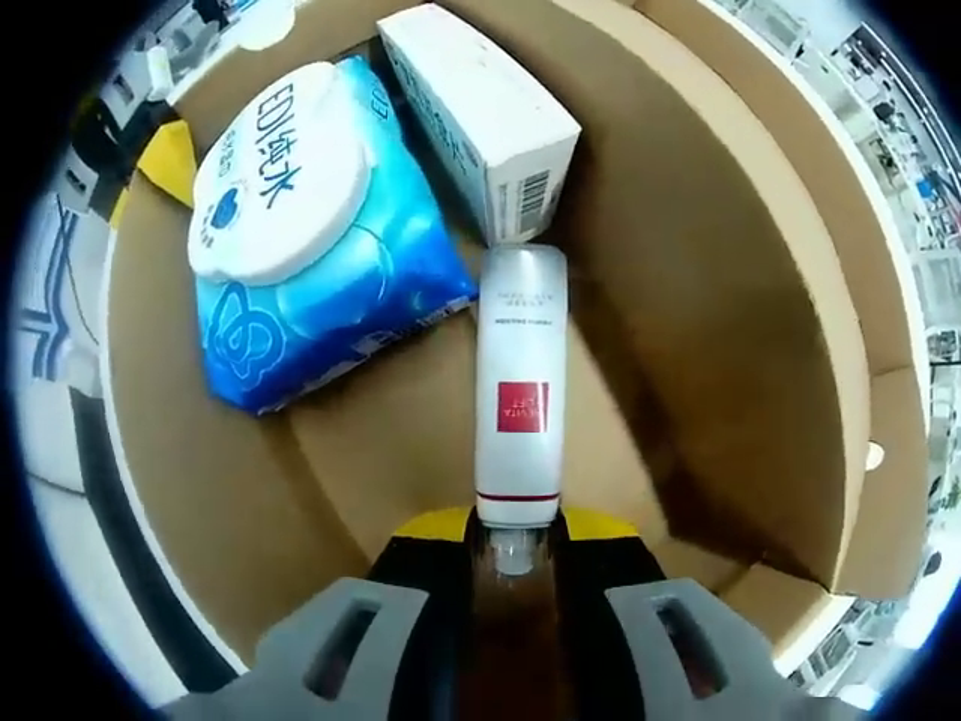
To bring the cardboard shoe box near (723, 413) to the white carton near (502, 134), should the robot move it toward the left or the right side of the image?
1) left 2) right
1) left
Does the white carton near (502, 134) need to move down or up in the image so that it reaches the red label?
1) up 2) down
2) down
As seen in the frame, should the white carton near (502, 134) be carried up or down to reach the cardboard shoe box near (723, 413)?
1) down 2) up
1) down
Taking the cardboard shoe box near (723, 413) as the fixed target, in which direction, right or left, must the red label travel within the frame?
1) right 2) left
1) right
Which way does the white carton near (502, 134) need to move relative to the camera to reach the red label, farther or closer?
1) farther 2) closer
1) farther
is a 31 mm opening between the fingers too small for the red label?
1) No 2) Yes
1) No
